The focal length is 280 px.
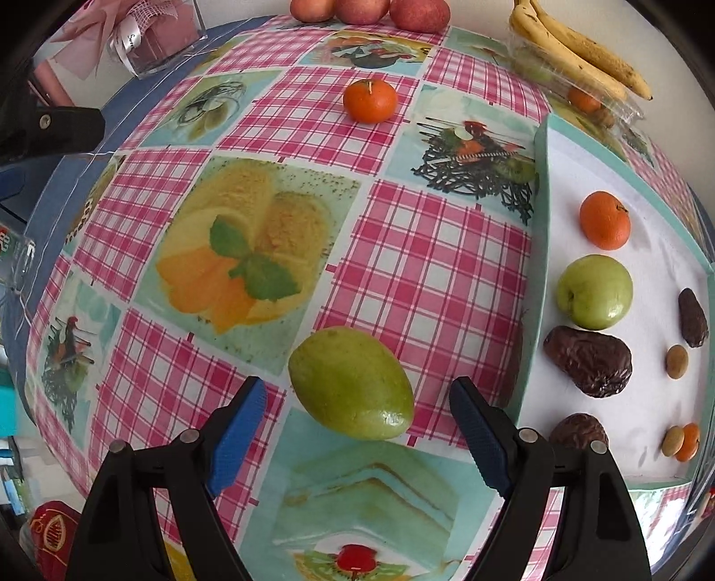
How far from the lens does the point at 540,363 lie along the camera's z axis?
0.377ft

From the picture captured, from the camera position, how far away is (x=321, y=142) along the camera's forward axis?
15.4 centimetres

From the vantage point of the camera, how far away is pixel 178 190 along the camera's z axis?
151mm

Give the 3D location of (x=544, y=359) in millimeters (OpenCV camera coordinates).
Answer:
(96, 27, 115)

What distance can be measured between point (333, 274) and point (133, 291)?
0.435ft

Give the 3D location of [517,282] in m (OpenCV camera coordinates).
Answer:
(0.086, -0.013, 0.129)

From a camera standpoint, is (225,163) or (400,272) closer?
(400,272)

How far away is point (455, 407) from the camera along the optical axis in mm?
106

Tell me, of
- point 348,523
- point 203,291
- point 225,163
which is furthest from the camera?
point 225,163

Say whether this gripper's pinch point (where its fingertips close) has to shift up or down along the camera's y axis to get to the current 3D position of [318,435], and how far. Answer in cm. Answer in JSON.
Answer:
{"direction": "down", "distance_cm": 2.1}

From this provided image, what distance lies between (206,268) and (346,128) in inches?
5.01

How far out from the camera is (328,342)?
0.094 m

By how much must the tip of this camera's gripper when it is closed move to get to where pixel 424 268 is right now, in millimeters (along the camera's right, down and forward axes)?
(32, -56, 2)

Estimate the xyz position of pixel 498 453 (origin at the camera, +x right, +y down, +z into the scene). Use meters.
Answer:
(0.042, 0.043, 0.065)

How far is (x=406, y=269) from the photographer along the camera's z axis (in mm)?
132

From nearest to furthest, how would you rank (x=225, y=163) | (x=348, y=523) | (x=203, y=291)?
(x=348, y=523), (x=203, y=291), (x=225, y=163)

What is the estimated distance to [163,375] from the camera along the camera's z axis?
0.395ft

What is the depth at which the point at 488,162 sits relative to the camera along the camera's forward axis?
14.8 cm

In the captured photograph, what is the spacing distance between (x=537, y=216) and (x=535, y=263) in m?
0.031

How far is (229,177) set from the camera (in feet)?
0.492

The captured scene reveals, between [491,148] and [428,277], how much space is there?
11.5 centimetres

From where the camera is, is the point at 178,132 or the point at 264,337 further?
the point at 178,132

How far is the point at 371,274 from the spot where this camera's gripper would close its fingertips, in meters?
0.053

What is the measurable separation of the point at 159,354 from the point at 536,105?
35.0 cm

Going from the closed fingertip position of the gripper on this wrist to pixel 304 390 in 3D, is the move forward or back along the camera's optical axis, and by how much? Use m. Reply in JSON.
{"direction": "back", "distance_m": 0.037}

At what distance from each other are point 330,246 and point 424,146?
0.307ft

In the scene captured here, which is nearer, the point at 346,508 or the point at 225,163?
the point at 346,508
